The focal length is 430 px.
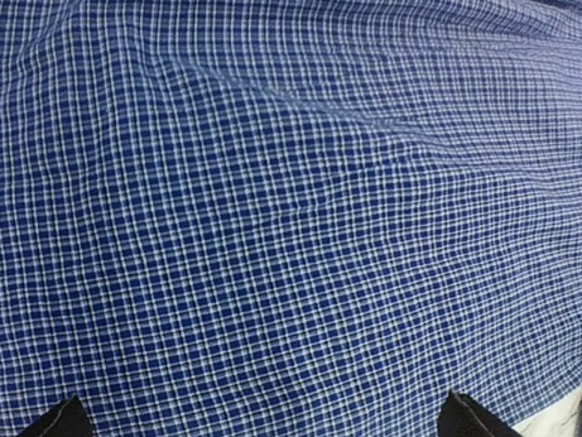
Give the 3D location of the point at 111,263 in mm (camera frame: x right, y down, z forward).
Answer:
(-76, 19, 170)

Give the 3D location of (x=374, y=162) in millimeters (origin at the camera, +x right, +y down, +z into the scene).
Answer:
(42, -28, 209)

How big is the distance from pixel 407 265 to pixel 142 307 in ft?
0.433

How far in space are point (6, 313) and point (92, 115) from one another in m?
0.096

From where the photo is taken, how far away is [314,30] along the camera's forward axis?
21.9 cm

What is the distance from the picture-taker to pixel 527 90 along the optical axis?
10.42 inches

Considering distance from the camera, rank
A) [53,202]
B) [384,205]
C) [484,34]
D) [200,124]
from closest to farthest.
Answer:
[53,202] → [200,124] → [384,205] → [484,34]

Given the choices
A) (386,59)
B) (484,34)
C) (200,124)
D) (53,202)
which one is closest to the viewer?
(53,202)

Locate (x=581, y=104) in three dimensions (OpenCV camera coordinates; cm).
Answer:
(24.3, -9.2, 29.0)

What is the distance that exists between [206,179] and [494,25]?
0.230 metres

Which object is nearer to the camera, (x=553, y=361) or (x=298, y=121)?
(x=298, y=121)

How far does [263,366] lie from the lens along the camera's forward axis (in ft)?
0.583

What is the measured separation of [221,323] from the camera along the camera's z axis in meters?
0.178

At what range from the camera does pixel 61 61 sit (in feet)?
0.564

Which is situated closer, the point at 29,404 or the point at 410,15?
the point at 29,404

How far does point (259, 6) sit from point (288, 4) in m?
0.016

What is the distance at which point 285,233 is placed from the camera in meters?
0.195

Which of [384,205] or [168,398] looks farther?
[384,205]

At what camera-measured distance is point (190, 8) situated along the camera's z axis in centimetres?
19.5

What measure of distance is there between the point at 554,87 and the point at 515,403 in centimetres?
22.9

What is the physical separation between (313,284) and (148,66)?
0.130m

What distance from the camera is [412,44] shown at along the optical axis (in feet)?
0.786

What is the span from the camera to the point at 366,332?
196 mm
